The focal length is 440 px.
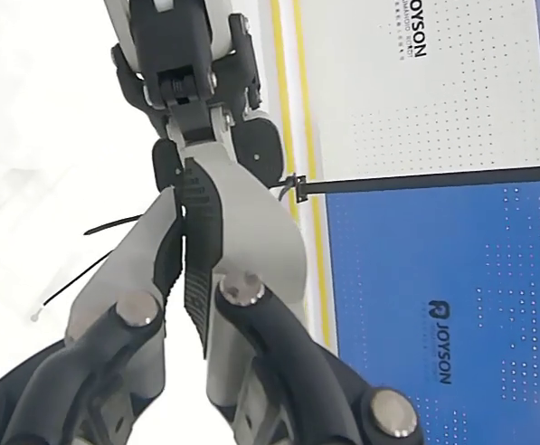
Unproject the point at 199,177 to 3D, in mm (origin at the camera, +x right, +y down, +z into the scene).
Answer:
(-18, -10, 109)

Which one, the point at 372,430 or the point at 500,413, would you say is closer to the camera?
the point at 372,430

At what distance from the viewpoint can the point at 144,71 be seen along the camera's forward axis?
0.14m

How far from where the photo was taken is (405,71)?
5.693 ft

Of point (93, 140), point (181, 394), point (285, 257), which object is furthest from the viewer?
point (181, 394)

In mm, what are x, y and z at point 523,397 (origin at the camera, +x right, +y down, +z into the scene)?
(1038, 729, 2075)

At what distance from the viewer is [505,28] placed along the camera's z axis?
161.4cm

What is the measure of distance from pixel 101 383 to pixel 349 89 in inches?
73.66

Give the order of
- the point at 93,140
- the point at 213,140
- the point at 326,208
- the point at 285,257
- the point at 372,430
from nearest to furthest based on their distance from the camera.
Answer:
the point at 372,430 < the point at 285,257 < the point at 213,140 < the point at 93,140 < the point at 326,208

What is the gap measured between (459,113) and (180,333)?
1590 millimetres

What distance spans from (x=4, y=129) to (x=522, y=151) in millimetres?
1860

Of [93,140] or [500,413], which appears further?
[500,413]

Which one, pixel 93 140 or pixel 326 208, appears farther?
pixel 326 208

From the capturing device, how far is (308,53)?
1827 mm

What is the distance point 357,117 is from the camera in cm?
185.7

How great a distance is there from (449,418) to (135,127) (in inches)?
88.15

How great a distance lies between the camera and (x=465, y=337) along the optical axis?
6.892ft

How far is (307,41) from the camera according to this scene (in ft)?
5.94

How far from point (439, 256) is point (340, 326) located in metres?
0.60

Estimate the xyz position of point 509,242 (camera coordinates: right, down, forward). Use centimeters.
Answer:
(93.3, 8.8, 190.7)

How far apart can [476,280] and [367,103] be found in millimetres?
861

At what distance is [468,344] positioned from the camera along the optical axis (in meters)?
2.10

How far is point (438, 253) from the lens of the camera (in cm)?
202.3
